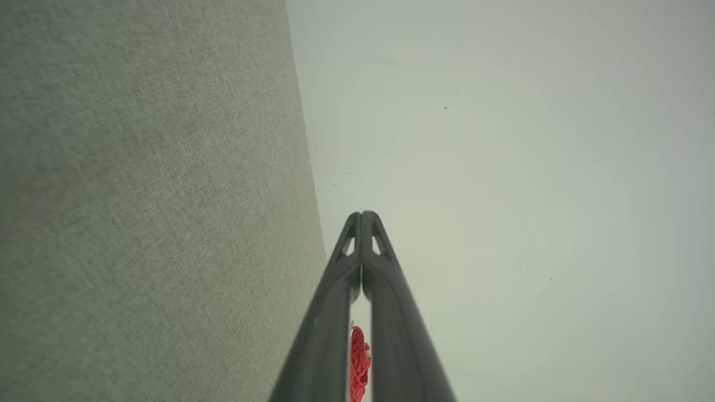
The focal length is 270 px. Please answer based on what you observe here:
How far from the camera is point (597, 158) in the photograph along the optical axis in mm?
366

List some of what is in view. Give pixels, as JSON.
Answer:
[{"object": "garment", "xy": [359, 363]}]

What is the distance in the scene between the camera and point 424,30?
0.39 metres

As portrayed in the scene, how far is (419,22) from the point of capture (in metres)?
0.38

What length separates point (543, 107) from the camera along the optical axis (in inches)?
14.53

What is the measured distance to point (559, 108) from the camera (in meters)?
0.36

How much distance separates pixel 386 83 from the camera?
1.534ft

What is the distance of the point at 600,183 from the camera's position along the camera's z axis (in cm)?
37.9
